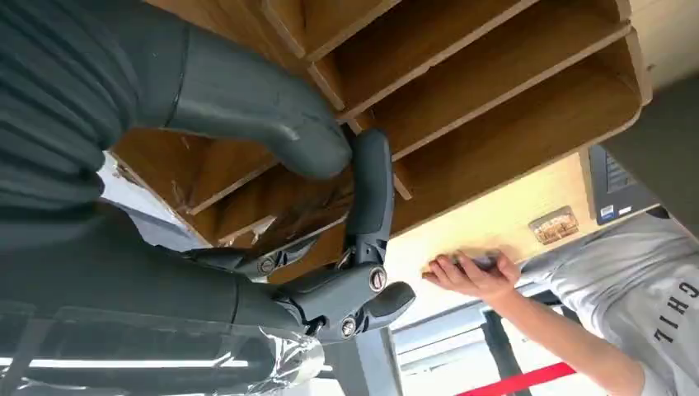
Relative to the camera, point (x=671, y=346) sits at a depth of 71 centimeters.
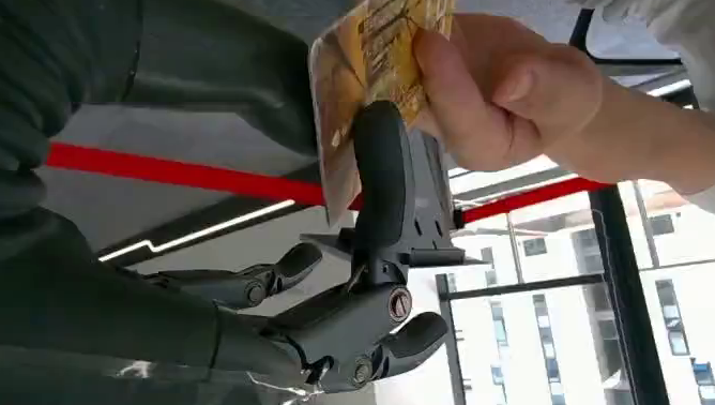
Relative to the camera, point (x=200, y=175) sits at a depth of 91 centimeters.
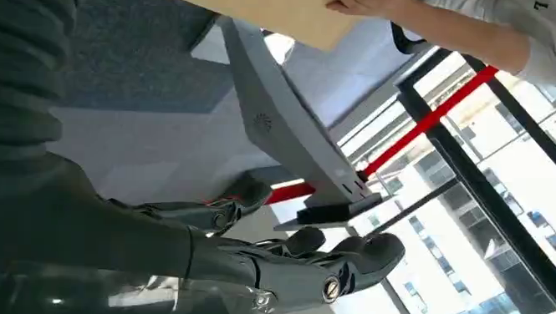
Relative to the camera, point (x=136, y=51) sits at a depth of 150 centimeters.
